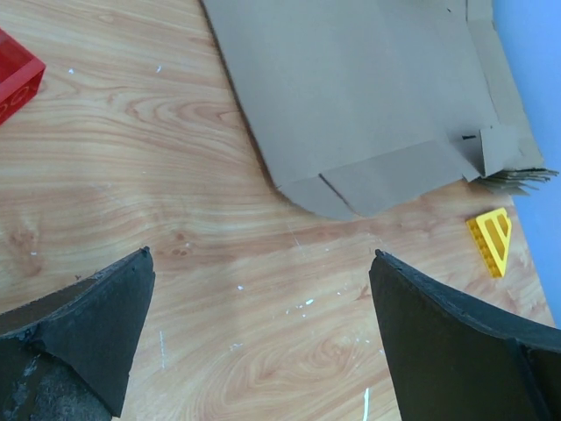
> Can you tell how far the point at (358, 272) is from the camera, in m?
about 0.37 m
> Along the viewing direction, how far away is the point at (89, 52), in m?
about 0.25 m
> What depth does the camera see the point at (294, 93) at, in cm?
about 37 cm
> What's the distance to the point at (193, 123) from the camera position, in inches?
about 11 in
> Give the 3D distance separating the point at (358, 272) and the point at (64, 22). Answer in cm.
about 31 cm
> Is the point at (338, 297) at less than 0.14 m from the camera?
no
